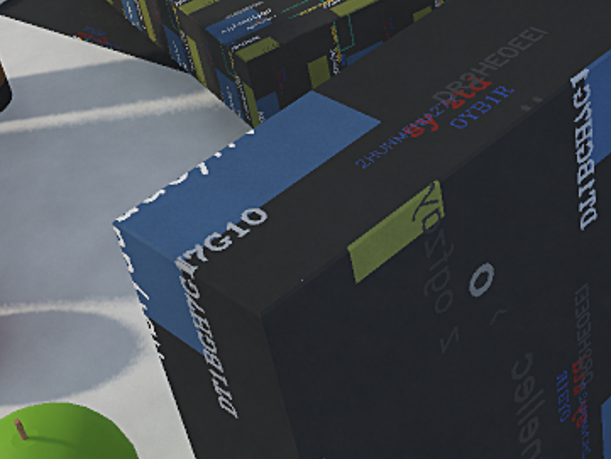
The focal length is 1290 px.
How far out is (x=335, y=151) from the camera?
31.8cm

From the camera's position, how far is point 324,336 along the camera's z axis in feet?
0.964

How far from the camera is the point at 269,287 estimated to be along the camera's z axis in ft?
0.928

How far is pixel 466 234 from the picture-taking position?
1.040ft

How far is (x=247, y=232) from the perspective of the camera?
299 mm
